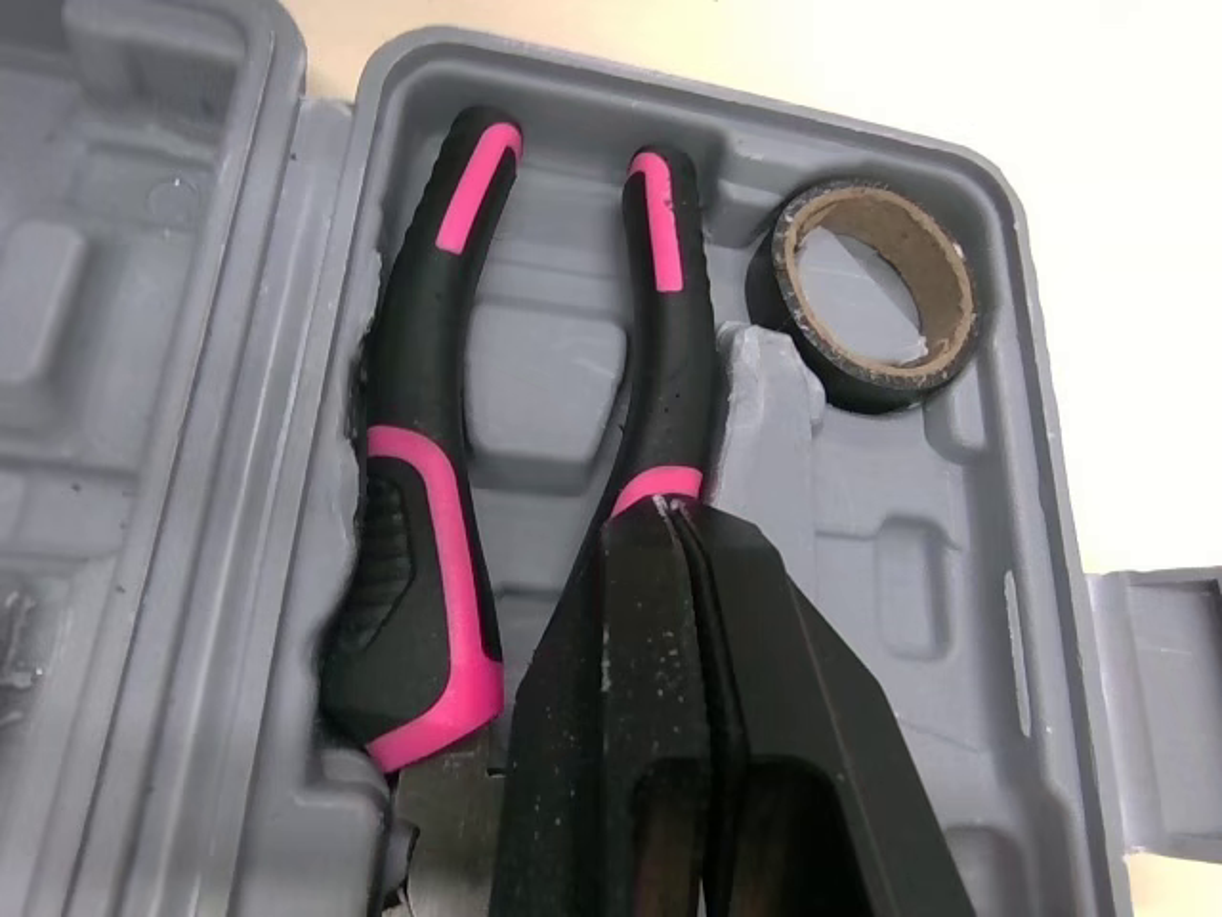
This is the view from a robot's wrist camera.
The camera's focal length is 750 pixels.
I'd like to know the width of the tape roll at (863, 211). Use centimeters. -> 4.2 centimeters
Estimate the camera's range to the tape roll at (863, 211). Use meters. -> 0.136 meters
